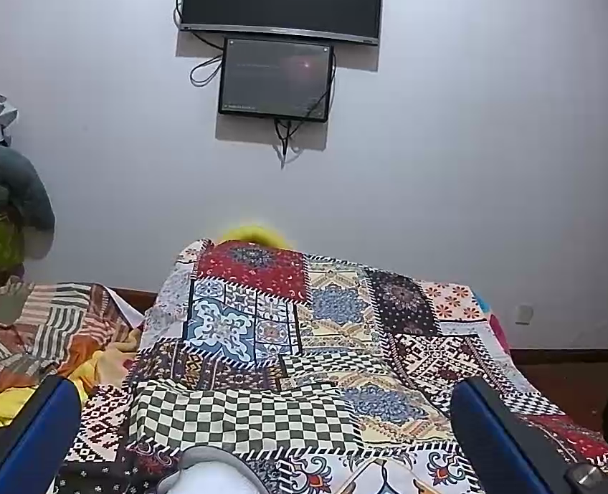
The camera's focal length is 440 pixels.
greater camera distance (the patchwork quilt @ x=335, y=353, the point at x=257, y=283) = the point at x=257, y=283
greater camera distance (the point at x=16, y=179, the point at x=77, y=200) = the point at x=77, y=200
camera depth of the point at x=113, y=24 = 1.48m
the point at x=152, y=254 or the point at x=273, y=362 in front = the point at x=273, y=362
